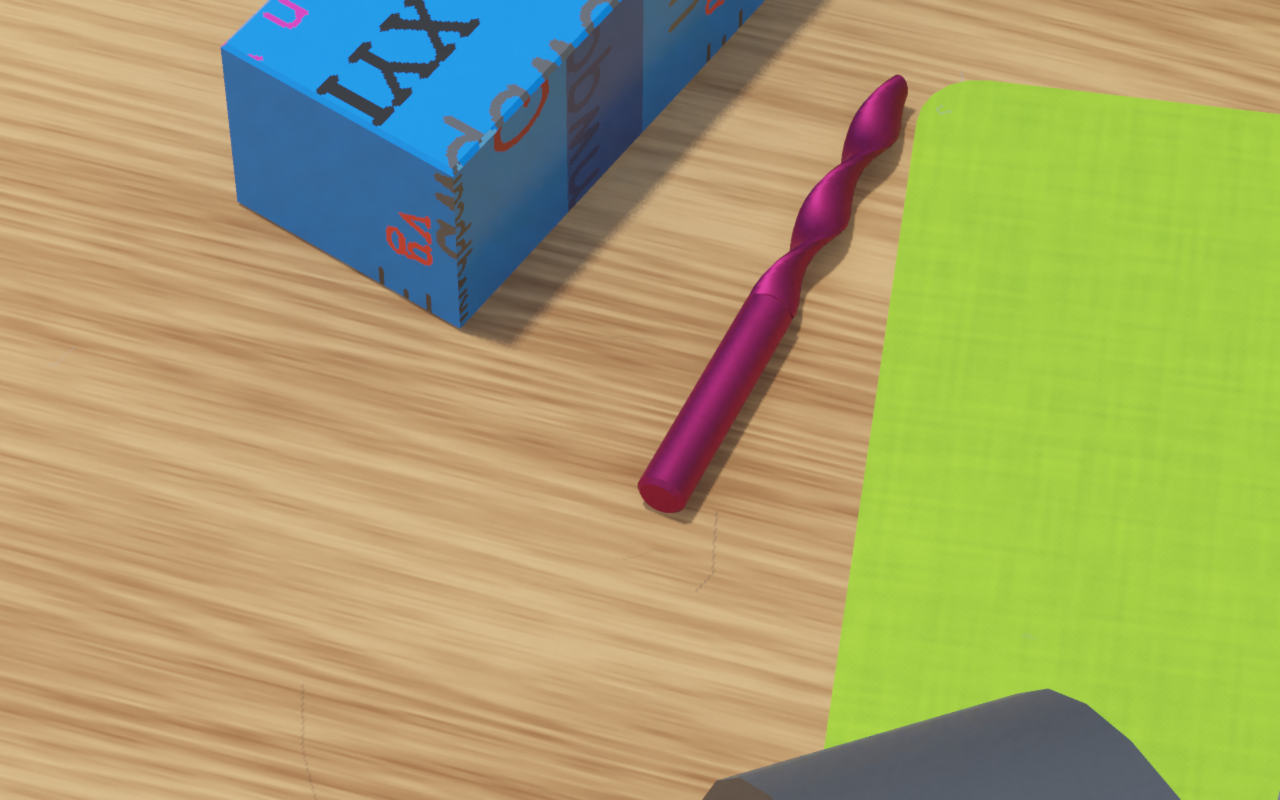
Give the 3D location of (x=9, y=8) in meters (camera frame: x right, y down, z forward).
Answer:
(-0.111, -0.069, 0.772)

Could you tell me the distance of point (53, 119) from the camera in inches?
29.78

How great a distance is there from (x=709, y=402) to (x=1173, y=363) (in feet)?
0.259

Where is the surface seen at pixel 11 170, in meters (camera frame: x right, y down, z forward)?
(-0.108, -0.039, 0.749)

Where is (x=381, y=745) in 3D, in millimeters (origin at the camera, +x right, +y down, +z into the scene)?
(-40, 54, 680)

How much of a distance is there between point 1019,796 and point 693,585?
0.399m

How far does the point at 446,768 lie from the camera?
67.8 centimetres

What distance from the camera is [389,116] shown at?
27.68 inches

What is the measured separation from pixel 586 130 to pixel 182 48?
8.0 cm

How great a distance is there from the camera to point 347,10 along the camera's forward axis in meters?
0.717

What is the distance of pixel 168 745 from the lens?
2.231 ft

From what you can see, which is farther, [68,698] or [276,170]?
[276,170]

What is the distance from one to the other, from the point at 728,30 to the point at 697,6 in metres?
0.018

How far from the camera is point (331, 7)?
71.7 cm

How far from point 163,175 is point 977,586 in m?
0.160

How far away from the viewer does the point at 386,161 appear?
0.706m

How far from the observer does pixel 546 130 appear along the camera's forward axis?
719mm

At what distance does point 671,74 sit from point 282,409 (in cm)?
9.2

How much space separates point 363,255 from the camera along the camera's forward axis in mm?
731
